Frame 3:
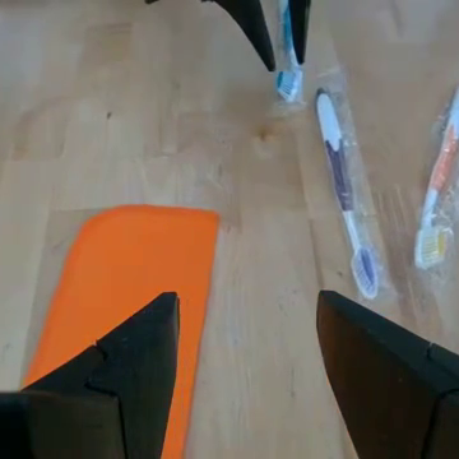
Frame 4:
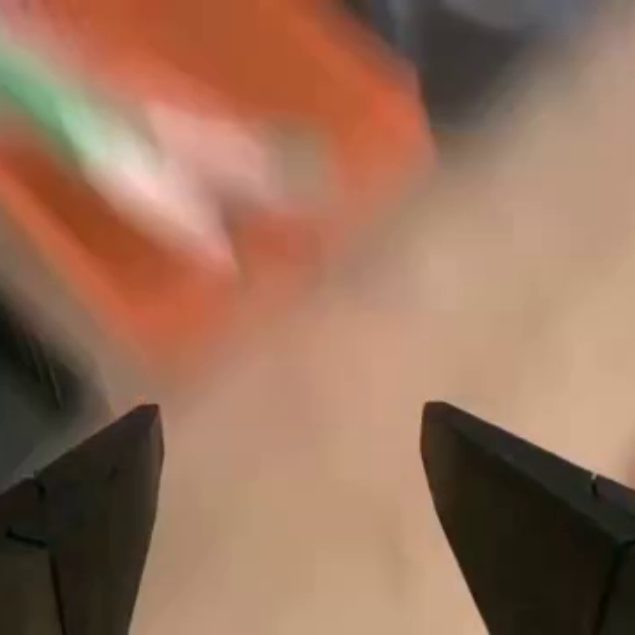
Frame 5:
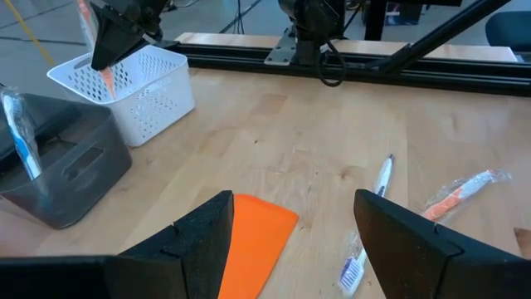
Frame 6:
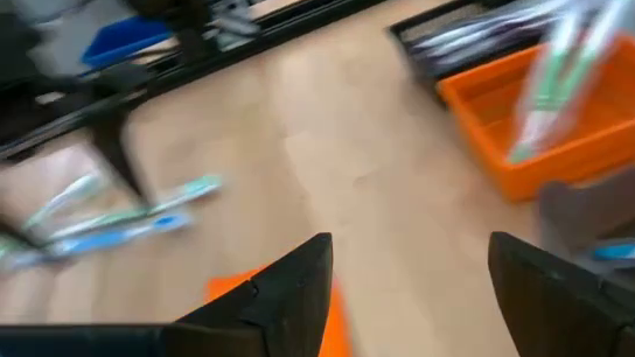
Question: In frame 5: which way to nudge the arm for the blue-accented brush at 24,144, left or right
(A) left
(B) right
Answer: A

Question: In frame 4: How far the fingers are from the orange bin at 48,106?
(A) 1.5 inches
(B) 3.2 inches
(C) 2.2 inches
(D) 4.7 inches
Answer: D

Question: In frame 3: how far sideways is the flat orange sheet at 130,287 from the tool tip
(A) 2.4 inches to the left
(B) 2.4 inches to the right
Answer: A

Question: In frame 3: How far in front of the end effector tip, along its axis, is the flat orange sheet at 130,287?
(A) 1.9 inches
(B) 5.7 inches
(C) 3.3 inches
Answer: B

